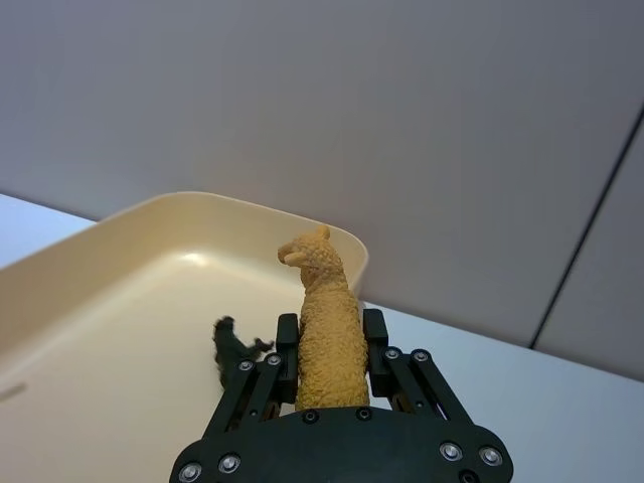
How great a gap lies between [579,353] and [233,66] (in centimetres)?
41.0

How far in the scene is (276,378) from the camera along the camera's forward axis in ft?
0.477

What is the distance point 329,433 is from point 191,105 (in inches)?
14.33

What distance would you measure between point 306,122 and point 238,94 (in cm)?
7.0

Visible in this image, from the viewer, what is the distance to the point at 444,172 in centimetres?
33.0

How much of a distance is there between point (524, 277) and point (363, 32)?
246 millimetres

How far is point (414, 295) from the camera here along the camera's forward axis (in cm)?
40.4

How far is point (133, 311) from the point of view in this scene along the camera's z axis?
38.5 cm

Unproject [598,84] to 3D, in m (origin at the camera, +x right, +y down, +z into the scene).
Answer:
(0.184, -0.105, 0.261)

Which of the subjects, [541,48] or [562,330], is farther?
[562,330]

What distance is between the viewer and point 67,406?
0.300 meters

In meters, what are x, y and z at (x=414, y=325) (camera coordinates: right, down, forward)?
(0.092, 0.083, 0.393)

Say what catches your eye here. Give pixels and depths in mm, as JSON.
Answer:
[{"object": "llama", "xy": [328, 322], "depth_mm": 165}]

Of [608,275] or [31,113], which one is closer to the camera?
[608,275]

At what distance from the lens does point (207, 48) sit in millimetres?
355

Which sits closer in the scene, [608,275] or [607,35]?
[607,35]

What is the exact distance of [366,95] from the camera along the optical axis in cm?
32.2

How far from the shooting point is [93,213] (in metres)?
0.536
